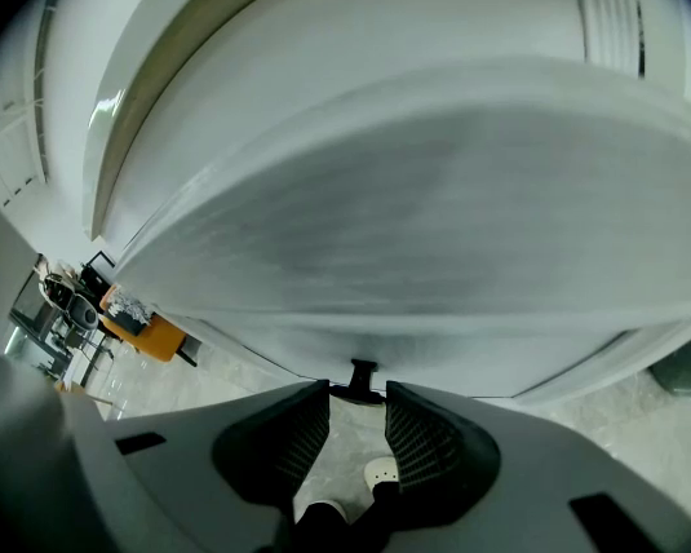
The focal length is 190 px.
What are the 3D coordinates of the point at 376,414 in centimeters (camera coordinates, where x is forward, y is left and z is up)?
(49.9, -8.7, -41.0)

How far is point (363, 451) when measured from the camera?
0.43 meters

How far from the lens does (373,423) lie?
48.3cm

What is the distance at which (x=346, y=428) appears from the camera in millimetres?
497

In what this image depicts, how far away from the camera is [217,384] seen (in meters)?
0.78

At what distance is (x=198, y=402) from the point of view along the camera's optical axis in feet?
2.41

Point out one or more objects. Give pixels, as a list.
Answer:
- small black drawer handle (362, 376)

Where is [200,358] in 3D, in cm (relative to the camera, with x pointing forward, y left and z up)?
(93.4, 83.7, -45.5)

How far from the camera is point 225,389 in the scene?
2.445 feet

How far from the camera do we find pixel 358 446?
44.9 cm

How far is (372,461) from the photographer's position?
401 millimetres
